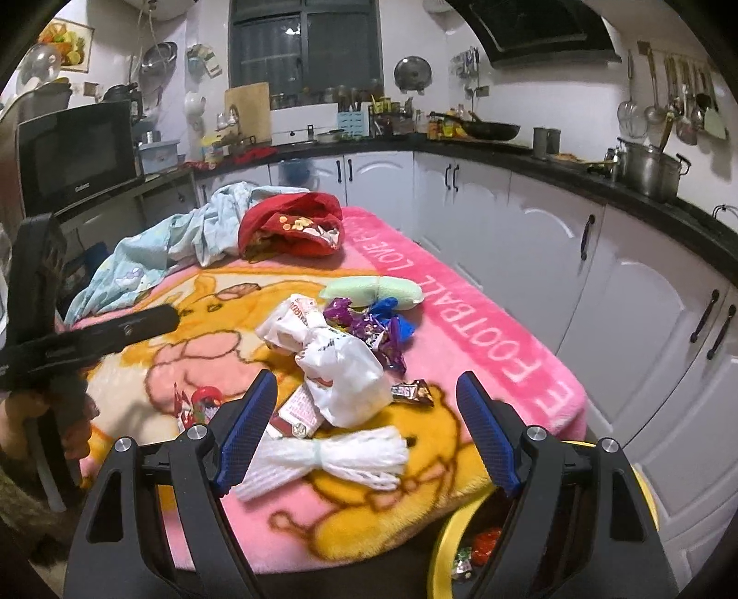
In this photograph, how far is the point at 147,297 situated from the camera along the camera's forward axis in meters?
0.445

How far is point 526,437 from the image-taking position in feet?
0.231

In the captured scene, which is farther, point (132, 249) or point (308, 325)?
point (132, 249)

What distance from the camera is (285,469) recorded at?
0.177 metres

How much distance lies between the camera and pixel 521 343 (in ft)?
1.022

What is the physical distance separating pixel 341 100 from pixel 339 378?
2.139m

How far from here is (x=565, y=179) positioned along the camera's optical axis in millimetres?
576

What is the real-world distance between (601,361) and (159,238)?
114.7 cm

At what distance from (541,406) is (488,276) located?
93.8 centimetres

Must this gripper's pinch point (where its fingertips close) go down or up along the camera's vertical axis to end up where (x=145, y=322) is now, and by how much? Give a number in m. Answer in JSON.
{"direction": "up", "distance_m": 0.025}

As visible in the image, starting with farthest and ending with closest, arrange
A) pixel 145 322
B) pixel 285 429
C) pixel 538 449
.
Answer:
1. pixel 285 429
2. pixel 145 322
3. pixel 538 449

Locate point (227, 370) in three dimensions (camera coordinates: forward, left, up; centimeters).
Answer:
(29.4, 16.1, -7.9)

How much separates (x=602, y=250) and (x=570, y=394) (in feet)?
1.716

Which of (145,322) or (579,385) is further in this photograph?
(579,385)

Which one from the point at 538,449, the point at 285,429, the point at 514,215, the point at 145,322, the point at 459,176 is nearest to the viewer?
the point at 538,449

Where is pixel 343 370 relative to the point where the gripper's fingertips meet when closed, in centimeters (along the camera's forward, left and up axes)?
(6.8, 1.8, -1.2)

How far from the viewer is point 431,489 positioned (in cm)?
18.2

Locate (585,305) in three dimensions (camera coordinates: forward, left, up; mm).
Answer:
(613, -605, -7)

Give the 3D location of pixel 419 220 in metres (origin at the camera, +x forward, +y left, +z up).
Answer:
(1.654, -0.322, 0.497)

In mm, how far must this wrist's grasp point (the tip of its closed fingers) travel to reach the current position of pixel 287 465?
113

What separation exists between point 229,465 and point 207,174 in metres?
1.617

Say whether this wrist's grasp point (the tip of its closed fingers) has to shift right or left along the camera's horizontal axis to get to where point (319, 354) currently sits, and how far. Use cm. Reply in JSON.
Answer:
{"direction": "left", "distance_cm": 3.7}

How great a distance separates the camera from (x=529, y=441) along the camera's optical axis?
69 millimetres

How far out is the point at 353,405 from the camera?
0.666 feet

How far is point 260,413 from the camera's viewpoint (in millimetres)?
97

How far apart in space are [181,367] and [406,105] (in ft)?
7.151
